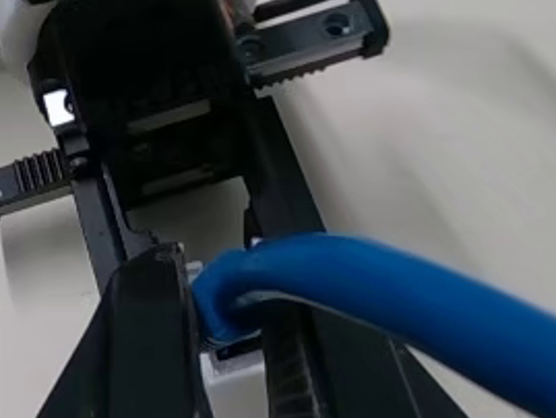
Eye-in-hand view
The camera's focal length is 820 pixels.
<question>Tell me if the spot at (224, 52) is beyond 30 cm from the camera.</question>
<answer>No.</answer>
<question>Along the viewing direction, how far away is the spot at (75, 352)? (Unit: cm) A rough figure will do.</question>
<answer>7 cm.</answer>
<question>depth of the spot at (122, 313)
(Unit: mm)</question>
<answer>76 mm.</answer>
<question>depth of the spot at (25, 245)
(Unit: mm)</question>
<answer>207 mm.</answer>
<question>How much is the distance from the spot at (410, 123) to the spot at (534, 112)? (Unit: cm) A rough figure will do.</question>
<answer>3 cm.</answer>
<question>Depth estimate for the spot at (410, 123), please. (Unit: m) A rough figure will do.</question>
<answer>0.23 m.</answer>
